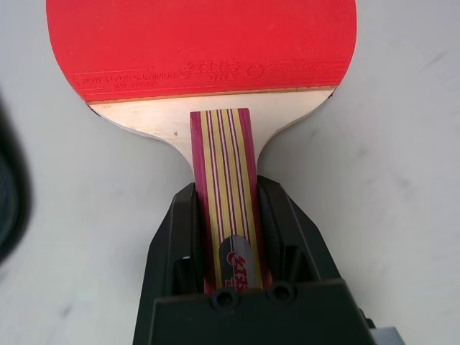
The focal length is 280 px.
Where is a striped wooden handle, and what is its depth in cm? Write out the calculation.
Position in the image: (223, 146)
Edges: (200, 202), (257, 197)
Size in pixels = √((257 − 200)² + (202 − 197)²) = 57 px
Real size ≈ 2.3 cm
Distance = focal length × real size ÷ size in pixels = 280 × 2.3 ÷ 57 = 11.3 cm
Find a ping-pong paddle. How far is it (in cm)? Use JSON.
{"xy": [152, 65], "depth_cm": 13.0}
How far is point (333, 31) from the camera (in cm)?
13.6
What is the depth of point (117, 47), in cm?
12.7
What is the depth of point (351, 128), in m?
0.158
